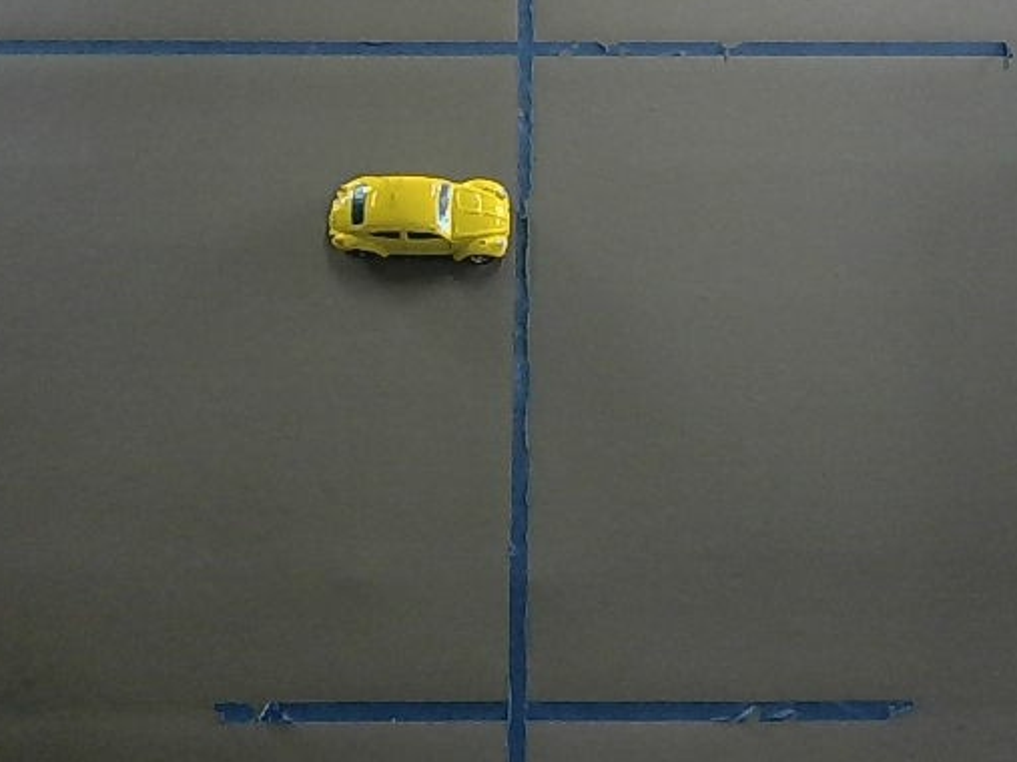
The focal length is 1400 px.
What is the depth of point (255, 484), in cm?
80.1
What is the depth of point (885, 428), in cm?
81.5
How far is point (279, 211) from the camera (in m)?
0.860
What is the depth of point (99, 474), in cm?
79.8
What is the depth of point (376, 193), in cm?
82.2
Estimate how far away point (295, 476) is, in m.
0.801
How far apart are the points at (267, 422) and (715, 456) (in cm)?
25.9
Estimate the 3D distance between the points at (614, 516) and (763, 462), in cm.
9.1
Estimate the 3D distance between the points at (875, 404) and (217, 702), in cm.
40.5
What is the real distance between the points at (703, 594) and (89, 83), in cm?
49.1
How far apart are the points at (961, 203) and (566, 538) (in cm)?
31.8
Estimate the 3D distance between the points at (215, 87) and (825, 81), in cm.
38.8
